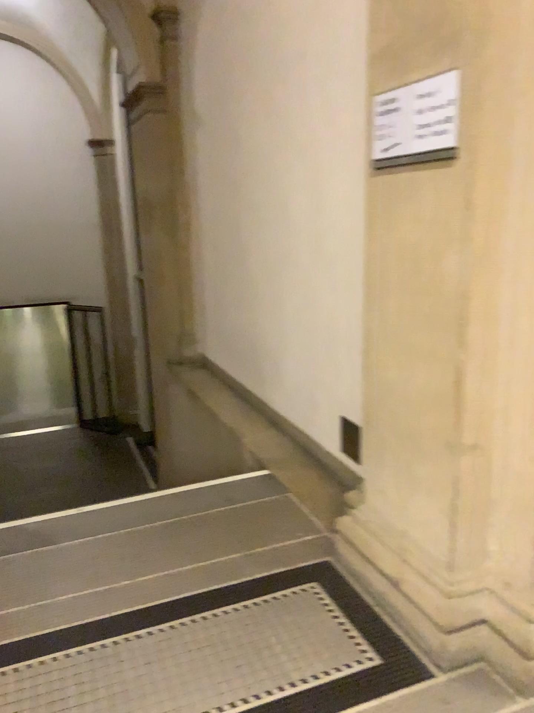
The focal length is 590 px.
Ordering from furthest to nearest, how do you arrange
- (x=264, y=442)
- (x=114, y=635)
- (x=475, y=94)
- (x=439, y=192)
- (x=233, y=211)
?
1. (x=233, y=211)
2. (x=264, y=442)
3. (x=114, y=635)
4. (x=439, y=192)
5. (x=475, y=94)

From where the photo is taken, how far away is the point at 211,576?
2418 millimetres

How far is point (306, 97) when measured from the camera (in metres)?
3.07

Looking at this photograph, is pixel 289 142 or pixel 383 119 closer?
pixel 383 119

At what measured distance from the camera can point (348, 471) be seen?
3.15 m

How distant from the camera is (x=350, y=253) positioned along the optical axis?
282cm

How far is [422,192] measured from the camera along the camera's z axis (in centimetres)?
182

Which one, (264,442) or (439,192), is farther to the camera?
(264,442)

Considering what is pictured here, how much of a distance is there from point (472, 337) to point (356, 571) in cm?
108

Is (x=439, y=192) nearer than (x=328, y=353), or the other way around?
(x=439, y=192)

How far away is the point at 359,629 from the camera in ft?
6.84

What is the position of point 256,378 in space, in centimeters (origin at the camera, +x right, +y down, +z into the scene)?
(-9, 18, 432)

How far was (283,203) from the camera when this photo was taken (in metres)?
3.50

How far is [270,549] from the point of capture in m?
2.60

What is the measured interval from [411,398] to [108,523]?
1657 millimetres

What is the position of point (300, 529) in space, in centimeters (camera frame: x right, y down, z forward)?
(15, 81, 275)

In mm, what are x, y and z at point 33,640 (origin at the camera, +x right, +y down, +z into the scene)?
(-829, 1010, 2092)

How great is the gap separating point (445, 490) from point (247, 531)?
3.71 ft

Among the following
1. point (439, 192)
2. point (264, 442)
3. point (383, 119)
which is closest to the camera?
point (439, 192)

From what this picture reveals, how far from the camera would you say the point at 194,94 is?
16.4 ft

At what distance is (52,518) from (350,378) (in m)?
1.60

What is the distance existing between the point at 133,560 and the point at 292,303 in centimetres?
171

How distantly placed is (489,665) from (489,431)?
0.75 m
